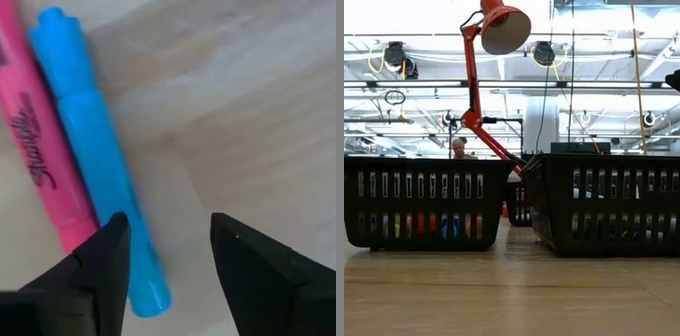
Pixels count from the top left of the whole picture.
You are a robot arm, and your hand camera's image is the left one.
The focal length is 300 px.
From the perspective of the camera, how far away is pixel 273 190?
0.423 feet

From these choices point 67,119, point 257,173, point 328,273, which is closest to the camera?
point 328,273

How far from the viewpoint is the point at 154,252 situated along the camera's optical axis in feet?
0.430

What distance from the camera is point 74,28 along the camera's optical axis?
0.330 ft

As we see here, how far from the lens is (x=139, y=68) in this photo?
0.113 meters

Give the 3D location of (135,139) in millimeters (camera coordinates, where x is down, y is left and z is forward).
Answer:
(-11, 13, 119)

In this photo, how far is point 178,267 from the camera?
0.440 ft

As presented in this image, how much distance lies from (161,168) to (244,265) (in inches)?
2.17

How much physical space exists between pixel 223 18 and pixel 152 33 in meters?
0.026

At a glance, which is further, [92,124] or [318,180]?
[318,180]

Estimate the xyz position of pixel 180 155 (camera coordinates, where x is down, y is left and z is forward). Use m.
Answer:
(-0.005, -0.005, 0.122)

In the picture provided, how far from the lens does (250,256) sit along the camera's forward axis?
0.250ft

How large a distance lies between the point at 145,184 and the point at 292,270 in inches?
2.74

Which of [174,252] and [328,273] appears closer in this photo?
[328,273]

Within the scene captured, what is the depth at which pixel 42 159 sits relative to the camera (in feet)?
0.345

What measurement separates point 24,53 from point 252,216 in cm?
10.8

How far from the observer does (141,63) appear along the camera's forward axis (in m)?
0.113

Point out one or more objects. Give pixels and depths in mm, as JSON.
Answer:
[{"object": "blue highlighter", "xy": [100, 168], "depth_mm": 107}, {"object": "pink highlighter", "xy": [25, 121], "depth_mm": 101}]
